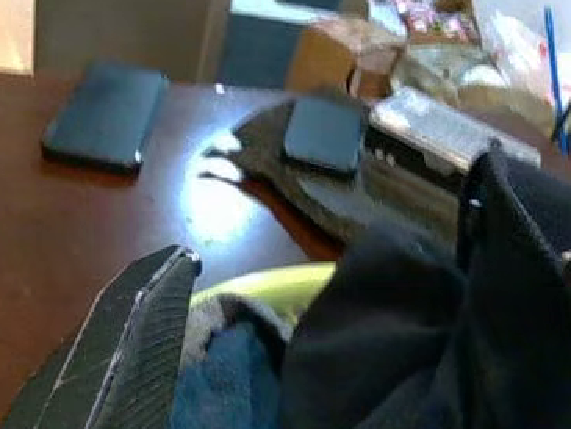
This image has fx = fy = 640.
The z-distance from the camera to the point at [380, 147] is 553mm.
The distance between the lens and the point at [285, 126] is 555mm.
Measured in 3D, the distance from the point at [380, 147] to the point at [285, 126] is 86mm.
Looking through the camera, the point at [39, 199] is about 438mm away.
